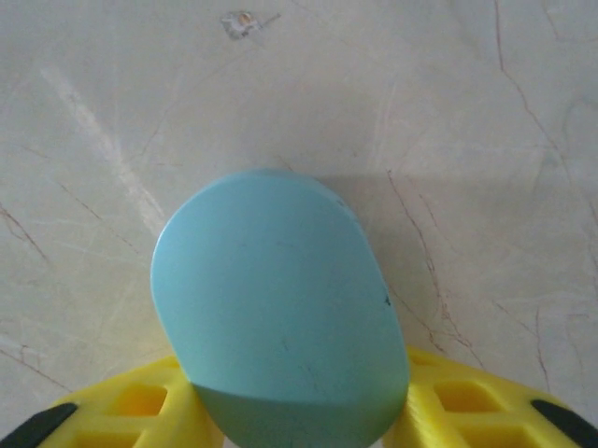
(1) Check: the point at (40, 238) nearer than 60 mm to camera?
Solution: No
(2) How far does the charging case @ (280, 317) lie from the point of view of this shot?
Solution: 62 mm
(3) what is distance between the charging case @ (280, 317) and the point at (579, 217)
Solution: 73 mm
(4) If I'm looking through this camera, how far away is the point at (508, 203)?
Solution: 83 mm
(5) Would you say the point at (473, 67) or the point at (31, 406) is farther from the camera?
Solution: The point at (31, 406)
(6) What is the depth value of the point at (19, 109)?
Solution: 80 mm
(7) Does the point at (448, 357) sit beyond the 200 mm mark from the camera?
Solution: No
